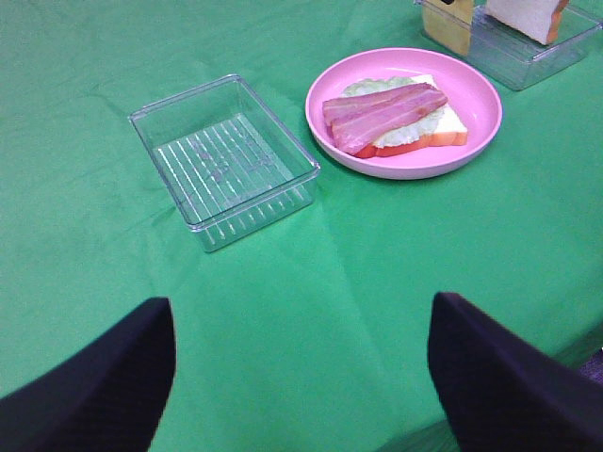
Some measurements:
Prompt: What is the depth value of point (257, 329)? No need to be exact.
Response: 38 cm.

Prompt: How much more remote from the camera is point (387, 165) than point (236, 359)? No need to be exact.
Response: 9 cm.

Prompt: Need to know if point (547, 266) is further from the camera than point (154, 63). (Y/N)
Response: N.

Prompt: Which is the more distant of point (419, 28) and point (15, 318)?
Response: Point (419, 28).

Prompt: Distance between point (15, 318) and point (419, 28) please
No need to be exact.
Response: 61 cm.

